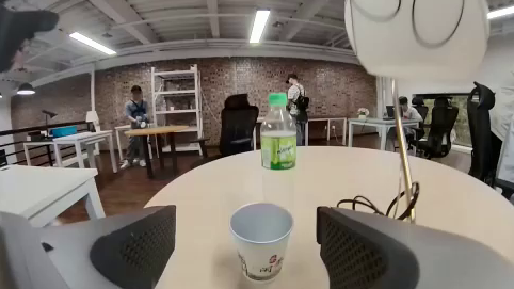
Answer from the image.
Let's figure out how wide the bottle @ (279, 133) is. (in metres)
About 0.055 m
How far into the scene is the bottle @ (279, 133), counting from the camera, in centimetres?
About 24.2 cm
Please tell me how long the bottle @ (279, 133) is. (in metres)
About 0.119 m
